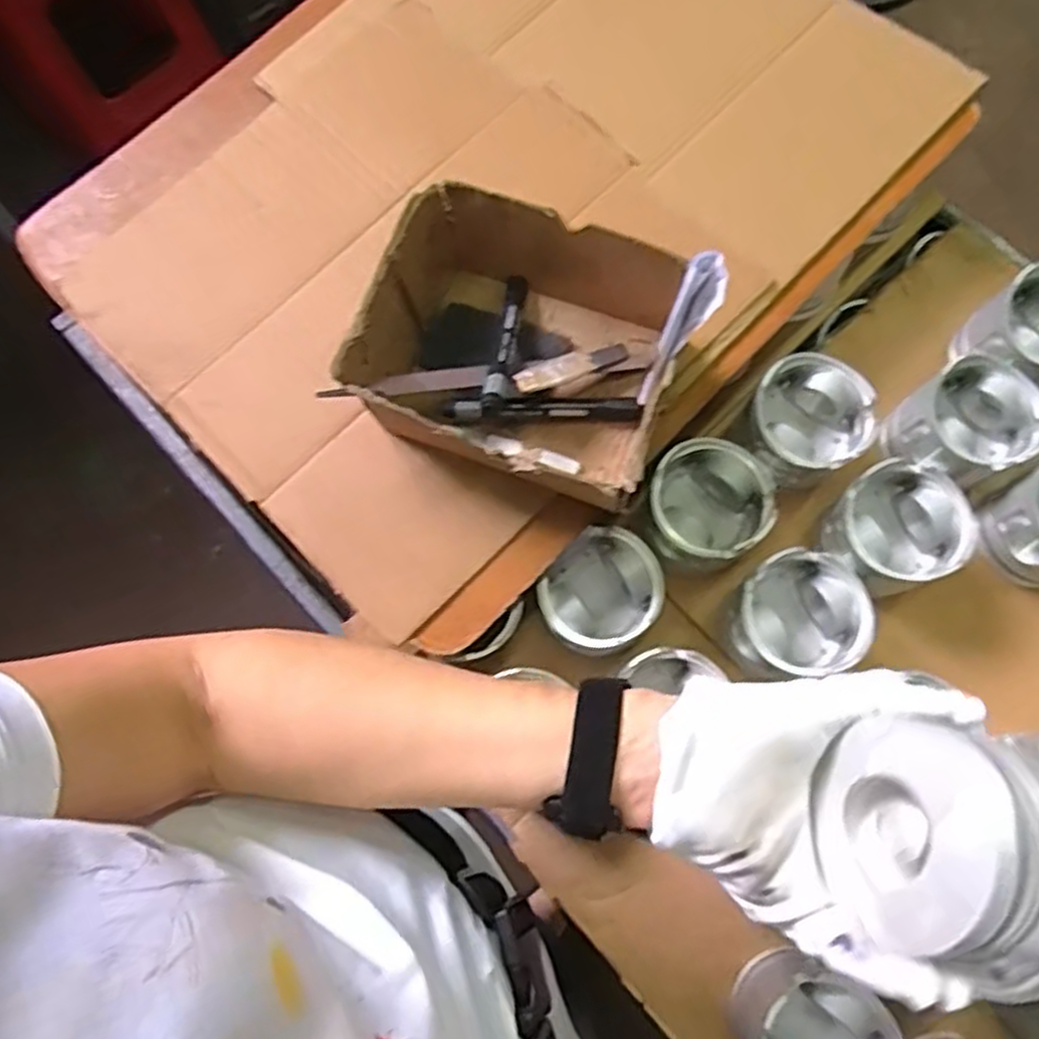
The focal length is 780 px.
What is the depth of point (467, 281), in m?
0.52
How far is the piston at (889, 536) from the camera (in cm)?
61.8
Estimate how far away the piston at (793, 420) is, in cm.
65.1
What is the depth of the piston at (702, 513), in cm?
62.8
